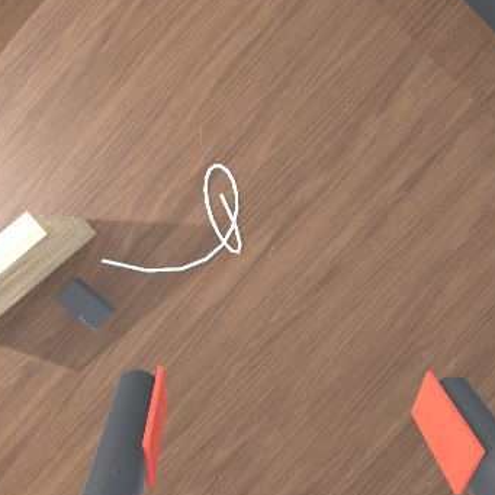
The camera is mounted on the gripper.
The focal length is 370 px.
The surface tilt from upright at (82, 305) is 90 deg.
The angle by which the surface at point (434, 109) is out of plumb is 90 deg.
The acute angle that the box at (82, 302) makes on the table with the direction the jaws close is 40 deg.
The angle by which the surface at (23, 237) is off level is 0 deg.
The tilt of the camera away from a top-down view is 8 deg.
